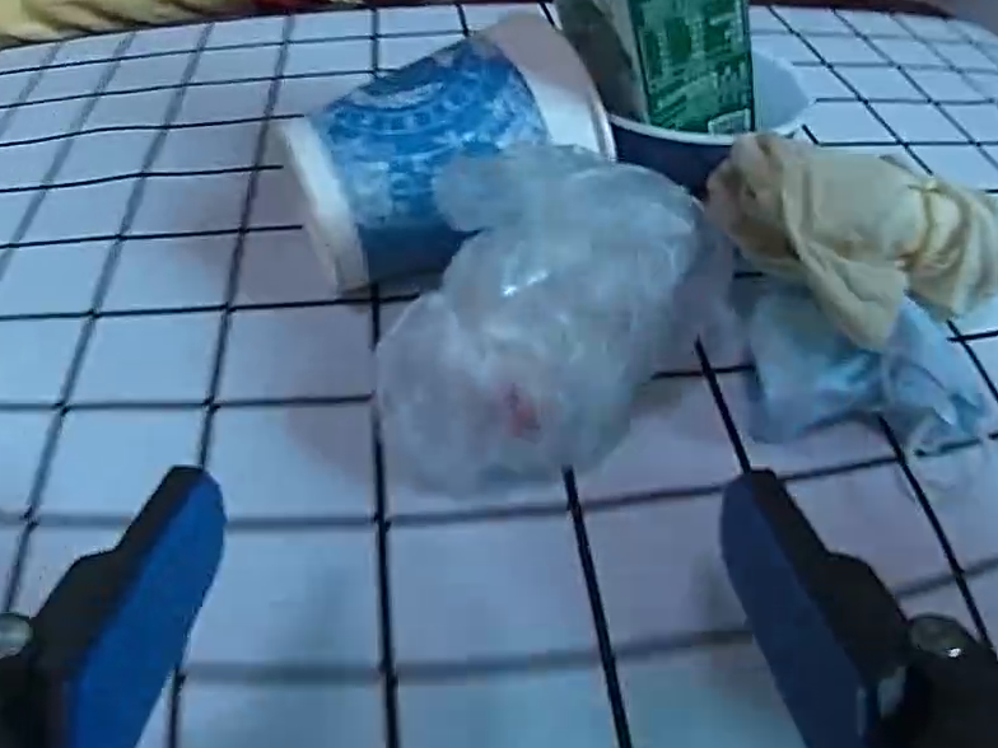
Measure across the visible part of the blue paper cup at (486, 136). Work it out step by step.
Physical size ≈ 8.9 cm
Edges: (305, 221), (593, 87)
Size in pixels = √((593 - 305)² + (221 - 87)²) = 318 px
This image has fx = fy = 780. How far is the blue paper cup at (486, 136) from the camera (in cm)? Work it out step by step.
Depth = focal length × physical size / size in pixels = 780 × 8.9 / 318 = 21.8 cm
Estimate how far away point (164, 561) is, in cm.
8.1
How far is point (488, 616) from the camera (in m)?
0.15
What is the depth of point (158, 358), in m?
0.21
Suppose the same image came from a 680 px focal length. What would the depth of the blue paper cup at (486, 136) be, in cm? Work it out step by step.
Depth = focal length × physical size / size in pixels = 680 × 8.9 / 318 = 19.0 cm
